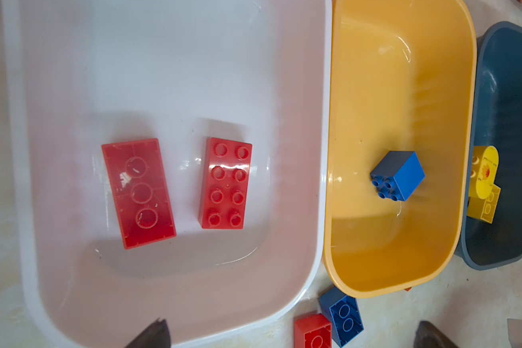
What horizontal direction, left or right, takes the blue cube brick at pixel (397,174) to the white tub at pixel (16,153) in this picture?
left
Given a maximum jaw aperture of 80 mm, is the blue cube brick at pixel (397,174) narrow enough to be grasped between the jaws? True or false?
true
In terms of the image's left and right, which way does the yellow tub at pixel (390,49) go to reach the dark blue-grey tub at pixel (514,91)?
right
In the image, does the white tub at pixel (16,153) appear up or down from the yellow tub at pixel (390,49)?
down
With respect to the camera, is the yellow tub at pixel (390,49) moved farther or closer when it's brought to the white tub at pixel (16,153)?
closer
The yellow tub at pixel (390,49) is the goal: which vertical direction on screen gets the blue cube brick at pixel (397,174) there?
up
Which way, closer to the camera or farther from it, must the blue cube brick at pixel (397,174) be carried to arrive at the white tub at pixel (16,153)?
closer
